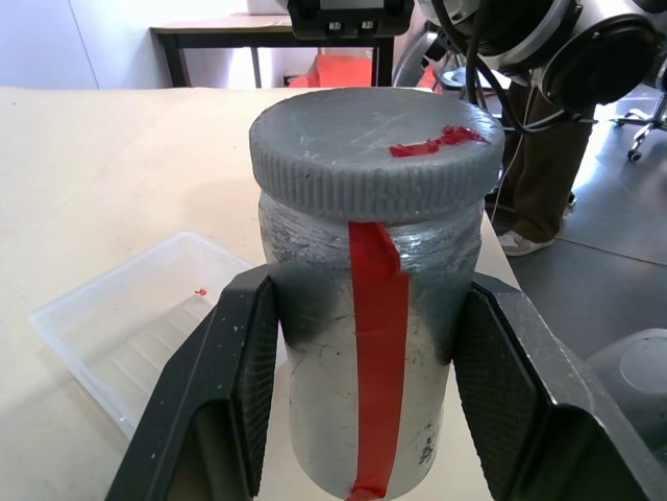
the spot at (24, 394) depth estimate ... 23.5 cm
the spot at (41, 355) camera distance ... 25.4 cm
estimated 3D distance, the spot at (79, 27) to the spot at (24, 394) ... 99.4 cm
